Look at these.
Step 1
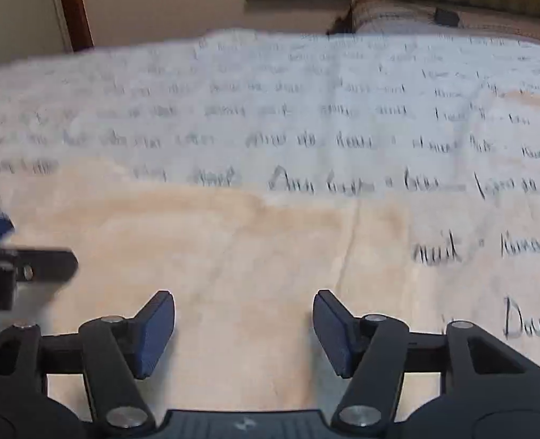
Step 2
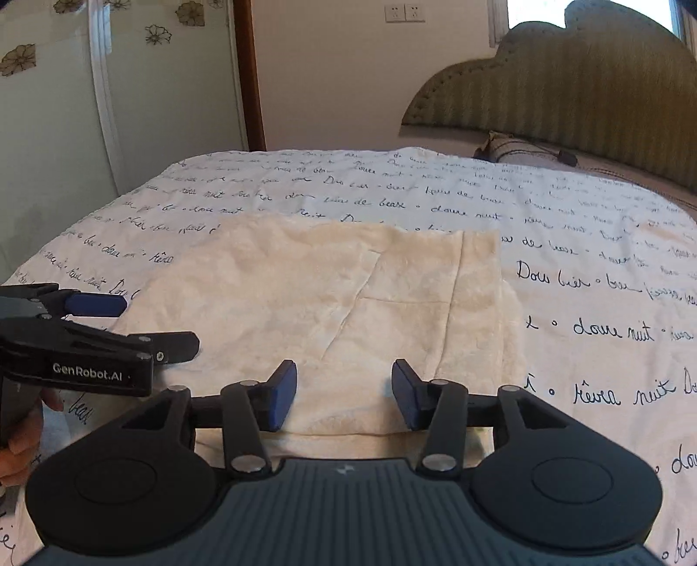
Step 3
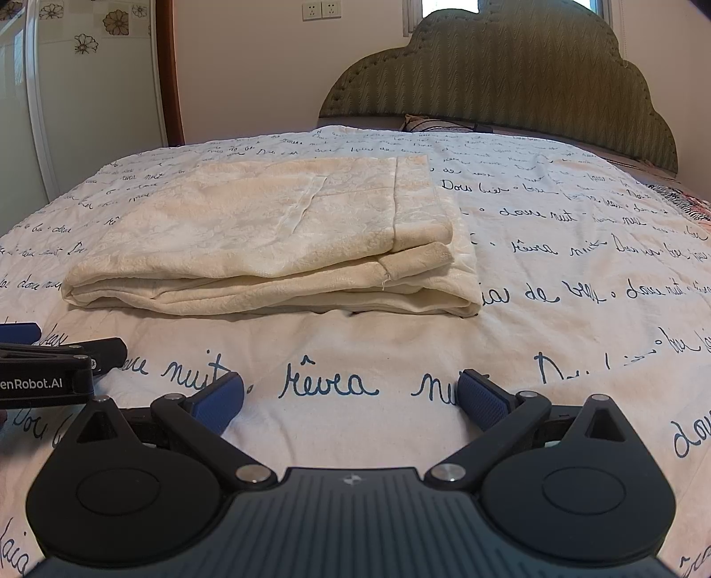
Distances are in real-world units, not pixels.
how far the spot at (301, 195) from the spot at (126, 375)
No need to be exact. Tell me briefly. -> Best guess: 19 cm.
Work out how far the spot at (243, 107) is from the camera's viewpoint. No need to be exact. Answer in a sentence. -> That's 133 cm.
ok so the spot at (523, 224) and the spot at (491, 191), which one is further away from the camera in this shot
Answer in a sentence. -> The spot at (491, 191), it's more distant.
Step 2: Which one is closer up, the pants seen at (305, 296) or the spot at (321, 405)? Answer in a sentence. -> The spot at (321, 405) is in front.
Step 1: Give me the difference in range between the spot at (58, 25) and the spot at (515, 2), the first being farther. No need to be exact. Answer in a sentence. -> The spot at (58, 25) sits 29 cm further back.
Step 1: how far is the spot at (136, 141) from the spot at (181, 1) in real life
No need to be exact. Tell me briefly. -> Around 124 cm, point to point.
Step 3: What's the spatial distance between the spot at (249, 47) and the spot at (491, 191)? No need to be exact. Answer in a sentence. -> I get 145 cm.
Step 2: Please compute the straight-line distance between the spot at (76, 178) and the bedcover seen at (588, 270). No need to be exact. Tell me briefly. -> Just about 117 cm.
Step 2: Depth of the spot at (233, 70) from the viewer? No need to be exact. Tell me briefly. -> 124 cm from the camera.
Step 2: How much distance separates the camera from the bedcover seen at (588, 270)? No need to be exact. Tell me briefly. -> Around 27 cm.
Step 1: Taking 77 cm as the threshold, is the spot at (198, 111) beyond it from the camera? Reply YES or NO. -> NO
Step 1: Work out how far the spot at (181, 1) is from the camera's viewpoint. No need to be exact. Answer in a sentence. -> I'd say 135 cm.
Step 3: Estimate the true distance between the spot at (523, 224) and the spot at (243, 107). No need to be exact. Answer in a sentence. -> They're about 151 cm apart.
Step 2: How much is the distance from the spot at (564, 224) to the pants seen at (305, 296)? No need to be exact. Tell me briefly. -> Around 36 cm, point to point.
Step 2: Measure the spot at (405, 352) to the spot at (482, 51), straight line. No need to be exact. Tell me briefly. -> Looks like 141 cm.
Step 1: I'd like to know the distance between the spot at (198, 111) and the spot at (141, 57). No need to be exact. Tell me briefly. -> Close to 29 cm.
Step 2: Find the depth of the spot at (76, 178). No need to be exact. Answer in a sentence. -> That's 67 cm.
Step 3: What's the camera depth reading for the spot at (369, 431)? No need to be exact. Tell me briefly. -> Roughly 12 cm from the viewpoint.
